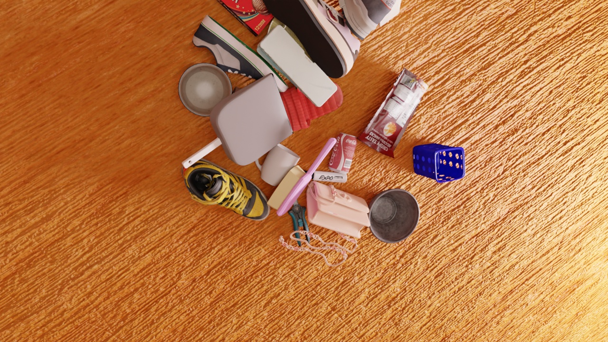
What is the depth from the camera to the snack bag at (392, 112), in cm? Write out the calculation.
Edges: (419, 78), (373, 149)
True span across the line of sight ≈ 21.4 cm
Apparent span = √((419 − 373)² + (149 − 78)²) = 85 px
Focal length ≈ 440 px
Depth = focal length × true span ÷ apparent span = 440 × 21.4 ÷ 85 = 110.8 cm
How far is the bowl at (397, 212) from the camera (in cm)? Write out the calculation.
Edges: (394, 189), (394, 243)
True span across the line of sight ≈ 14.2 cm
Apparent span = 243 − 189 = 54 px
Depth = focal length × true span ÷ apparent span = 440 × 14.2 ÷ 54 = 115.7 cm
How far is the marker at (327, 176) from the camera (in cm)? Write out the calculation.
Edges: (312, 175), (347, 178)
True span across the line of sight ≈ 8.8 cm
Apparent span = √((347 − 312)² + (178 − 175)²) = 35 px
Depth = focal length × true span ÷ apparent span = 440 × 8.8 ÷ 35 = 110.6 cm
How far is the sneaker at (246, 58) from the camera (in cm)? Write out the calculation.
Edges: (198, 27), (282, 92)
True span across the line of sight ≈ 24.0 cm
Apparent span = √((282 − 198)² + (92 − 27)²) = 106 px
Depth = focal length × true span ÷ apparent span = 440 × 24.0 ÷ 106 = 99.6 cm
